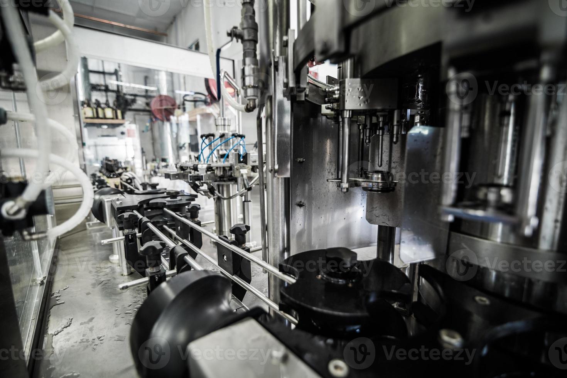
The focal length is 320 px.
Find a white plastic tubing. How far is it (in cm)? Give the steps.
Position in the image: (70, 52)
Opposite edges: (60, 87), (66, 0)
Apparent size = √((66 - 60)² + (87 - 0)²) = 87 px
Physical size ≈ 15.6 cm
Depth = focal length × physical size / apparent size = 320 × 15.6 / 87 = 57.4 cm
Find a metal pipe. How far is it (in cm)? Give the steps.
Position in the image: (276, 208)
Opposite edges: (271, 97), (278, 301)
Apparent size = √((278 - 271)² + (301 - 97)²) = 204 px
Physical size ≈ 56.7 cm
Depth = focal length × physical size / apparent size = 320 × 56.7 / 204 = 88.9 cm
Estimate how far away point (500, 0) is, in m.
0.381
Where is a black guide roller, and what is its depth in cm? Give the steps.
Position in the image: (345, 294)
Opposite edges: (279, 269), (407, 307)
Apparent size = √((407 - 279)² + (307 - 269)²) = 134 px
Physical size ≈ 24.8 cm
Depth = focal length × physical size / apparent size = 320 × 24.8 / 134 = 59.2 cm
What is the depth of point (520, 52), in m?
0.386
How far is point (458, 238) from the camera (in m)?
0.539
